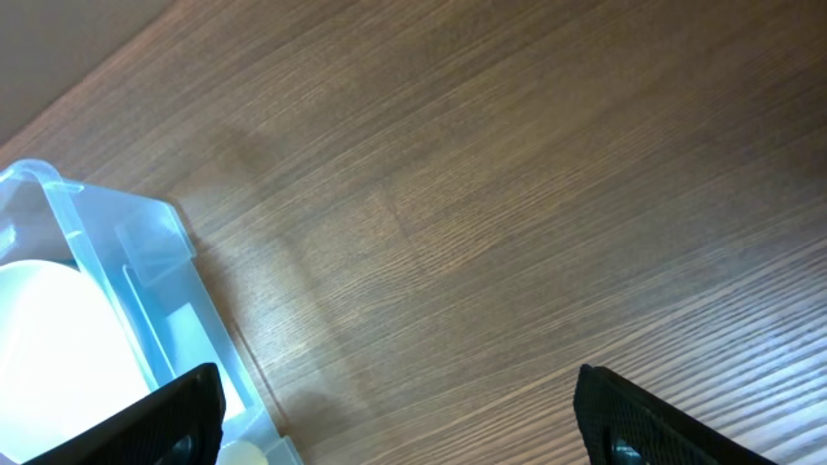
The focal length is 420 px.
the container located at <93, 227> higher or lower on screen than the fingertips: higher
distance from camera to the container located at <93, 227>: 31.7 centimeters
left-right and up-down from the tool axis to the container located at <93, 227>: left 24.3 centimeters, down 5.8 centimeters
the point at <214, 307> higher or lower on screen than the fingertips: higher
